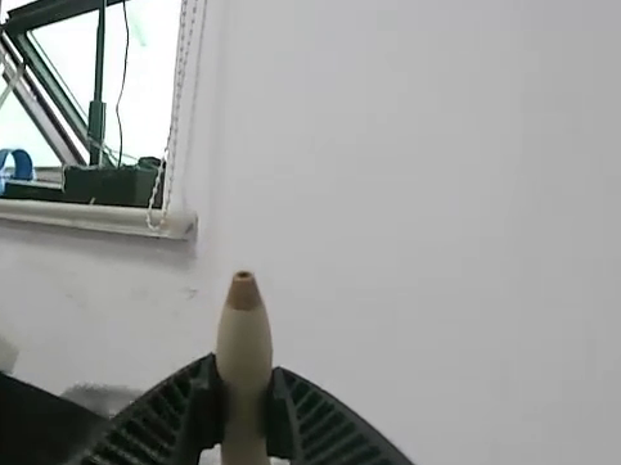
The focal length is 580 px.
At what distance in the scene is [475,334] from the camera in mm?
477

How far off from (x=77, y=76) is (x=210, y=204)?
0.850 meters

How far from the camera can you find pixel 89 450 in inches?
3.56

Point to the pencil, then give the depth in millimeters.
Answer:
(244,374), 120 millimeters

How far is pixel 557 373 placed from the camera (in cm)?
43.8

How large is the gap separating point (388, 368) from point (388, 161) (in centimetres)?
18.9

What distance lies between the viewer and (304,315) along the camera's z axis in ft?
1.918

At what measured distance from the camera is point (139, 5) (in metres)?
1.177

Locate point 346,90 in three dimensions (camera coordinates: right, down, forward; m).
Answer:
(0.035, -0.139, 0.578)

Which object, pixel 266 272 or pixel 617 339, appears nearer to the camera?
pixel 617 339

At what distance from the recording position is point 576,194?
44.4 cm

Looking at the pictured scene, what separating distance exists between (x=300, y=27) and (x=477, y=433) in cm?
43.3

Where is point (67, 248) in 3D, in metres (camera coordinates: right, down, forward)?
(-0.375, 0.025, 0.882)

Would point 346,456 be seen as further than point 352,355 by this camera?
No

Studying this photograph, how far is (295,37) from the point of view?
624 mm

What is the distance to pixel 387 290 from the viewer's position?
53.0 centimetres

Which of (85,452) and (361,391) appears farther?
(361,391)

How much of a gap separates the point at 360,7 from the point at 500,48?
154 mm
